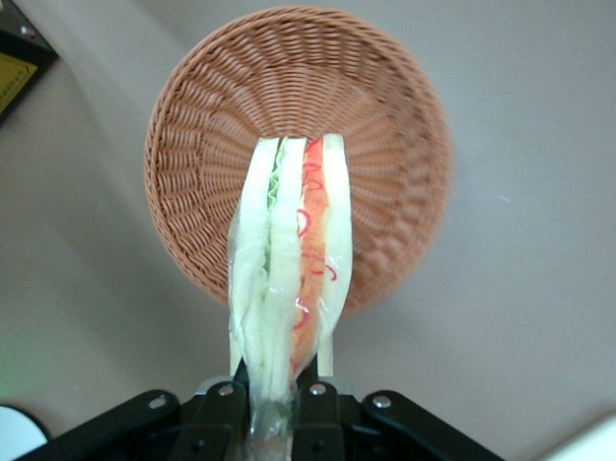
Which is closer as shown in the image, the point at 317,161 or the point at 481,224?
the point at 317,161

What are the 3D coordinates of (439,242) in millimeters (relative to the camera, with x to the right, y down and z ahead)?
(135, 13, 393)

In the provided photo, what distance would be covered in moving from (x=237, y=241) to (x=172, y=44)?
0.347 meters

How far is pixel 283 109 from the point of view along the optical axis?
39.1 cm

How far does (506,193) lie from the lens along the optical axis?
14.82 inches

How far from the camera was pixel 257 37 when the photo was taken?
1.178 feet

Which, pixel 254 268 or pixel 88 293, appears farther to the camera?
pixel 88 293

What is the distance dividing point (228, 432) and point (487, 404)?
0.404m

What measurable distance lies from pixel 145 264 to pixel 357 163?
274 mm

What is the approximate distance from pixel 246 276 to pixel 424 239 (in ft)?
0.746

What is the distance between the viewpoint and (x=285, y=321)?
13.8 centimetres

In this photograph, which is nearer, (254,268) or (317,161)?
(254,268)

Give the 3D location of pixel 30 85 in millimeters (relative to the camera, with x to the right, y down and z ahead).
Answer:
(-324, -169, 450)

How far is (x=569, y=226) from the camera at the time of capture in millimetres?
370

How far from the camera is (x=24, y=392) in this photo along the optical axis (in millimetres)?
502

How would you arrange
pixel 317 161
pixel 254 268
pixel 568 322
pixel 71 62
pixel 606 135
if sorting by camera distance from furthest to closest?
pixel 71 62, pixel 568 322, pixel 606 135, pixel 317 161, pixel 254 268

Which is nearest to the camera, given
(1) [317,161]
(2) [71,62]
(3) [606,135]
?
(1) [317,161]

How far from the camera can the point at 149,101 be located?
1.404 ft

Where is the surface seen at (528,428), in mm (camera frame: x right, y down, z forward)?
(235, 212, 399)

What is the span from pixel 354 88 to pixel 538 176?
0.656ft

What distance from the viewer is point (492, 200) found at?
0.379 meters

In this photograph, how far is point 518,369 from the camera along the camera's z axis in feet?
1.293

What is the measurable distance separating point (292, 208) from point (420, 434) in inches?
4.11
